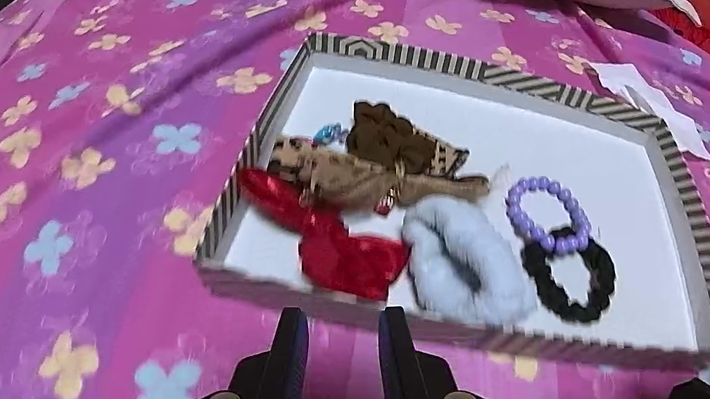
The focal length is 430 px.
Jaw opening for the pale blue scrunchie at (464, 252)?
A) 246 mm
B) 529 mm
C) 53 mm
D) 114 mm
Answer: C)
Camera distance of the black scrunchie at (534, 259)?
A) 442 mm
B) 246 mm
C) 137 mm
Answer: B)
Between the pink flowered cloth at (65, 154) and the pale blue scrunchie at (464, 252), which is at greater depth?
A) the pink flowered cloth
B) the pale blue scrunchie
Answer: A)
